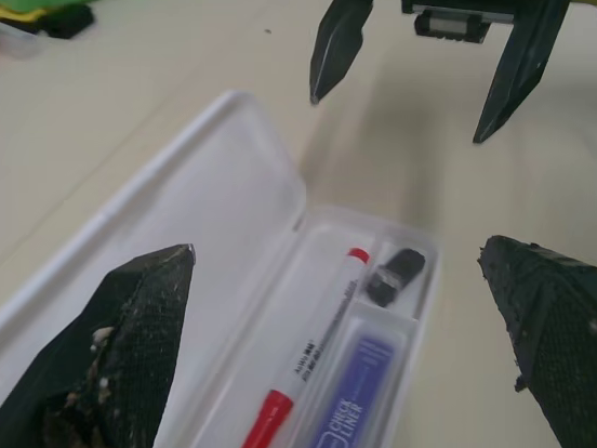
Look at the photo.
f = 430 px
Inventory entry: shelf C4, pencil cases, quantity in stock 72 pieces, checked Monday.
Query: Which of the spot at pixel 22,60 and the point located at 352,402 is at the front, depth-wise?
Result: the point located at 352,402
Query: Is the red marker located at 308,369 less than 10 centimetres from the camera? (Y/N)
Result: N
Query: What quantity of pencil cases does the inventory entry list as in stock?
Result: The entry lists 72 pieces in stock.
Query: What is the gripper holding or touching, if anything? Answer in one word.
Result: Nothing
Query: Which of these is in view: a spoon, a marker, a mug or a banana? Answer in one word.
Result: Marker
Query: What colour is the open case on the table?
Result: White
